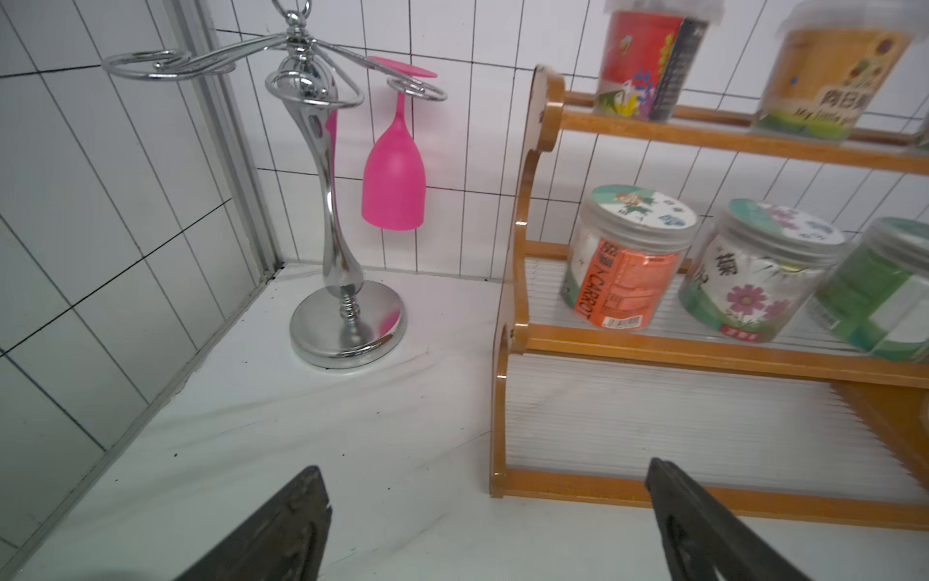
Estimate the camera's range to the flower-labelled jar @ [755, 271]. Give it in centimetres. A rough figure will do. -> 23
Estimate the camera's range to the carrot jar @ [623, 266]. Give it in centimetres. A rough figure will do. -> 23
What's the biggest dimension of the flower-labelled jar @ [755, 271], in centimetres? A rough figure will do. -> 11
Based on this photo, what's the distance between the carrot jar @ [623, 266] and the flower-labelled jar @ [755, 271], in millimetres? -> 96
